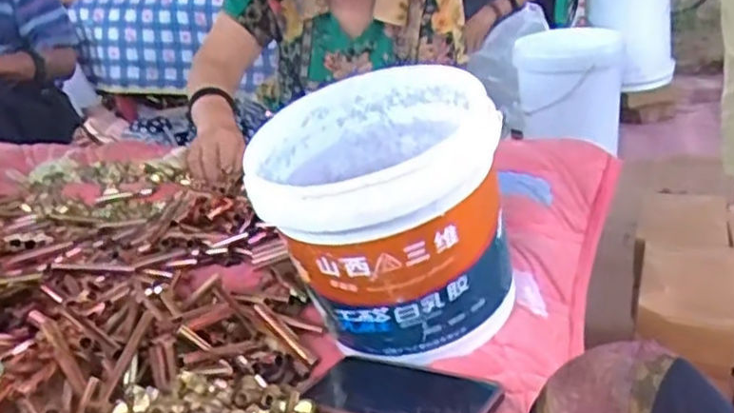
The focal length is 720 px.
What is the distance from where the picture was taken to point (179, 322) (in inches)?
26.15

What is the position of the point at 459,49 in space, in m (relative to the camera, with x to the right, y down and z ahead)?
(0.180, -0.304, 1.404)

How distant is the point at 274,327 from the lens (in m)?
0.692

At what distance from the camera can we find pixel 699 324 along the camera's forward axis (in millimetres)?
960

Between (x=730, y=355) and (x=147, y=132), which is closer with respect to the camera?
(x=730, y=355)

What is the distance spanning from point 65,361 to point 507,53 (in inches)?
95.03

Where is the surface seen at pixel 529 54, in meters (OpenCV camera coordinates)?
(0.571, -0.535, 2.534)

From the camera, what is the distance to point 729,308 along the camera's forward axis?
3.188 feet

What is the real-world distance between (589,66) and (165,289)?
1851mm

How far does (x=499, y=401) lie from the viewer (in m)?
0.557

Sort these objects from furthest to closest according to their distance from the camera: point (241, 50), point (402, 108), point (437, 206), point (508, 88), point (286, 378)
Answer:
1. point (508, 88)
2. point (241, 50)
3. point (402, 108)
4. point (286, 378)
5. point (437, 206)

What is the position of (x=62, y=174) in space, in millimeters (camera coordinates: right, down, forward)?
(-520, -54, 1255)

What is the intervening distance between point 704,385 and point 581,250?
43.9 cm

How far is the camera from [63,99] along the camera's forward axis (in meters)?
2.171

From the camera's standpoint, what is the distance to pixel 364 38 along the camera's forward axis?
1.419 meters

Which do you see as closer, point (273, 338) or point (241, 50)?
point (273, 338)

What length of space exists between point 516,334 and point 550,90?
6.056ft

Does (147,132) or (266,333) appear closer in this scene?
(266,333)

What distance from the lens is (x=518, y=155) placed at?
991 millimetres

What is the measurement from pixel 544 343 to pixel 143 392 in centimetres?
35.5

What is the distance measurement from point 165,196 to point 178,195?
0.098ft

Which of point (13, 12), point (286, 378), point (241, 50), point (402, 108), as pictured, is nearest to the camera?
point (286, 378)

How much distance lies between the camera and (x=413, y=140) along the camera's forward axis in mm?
735
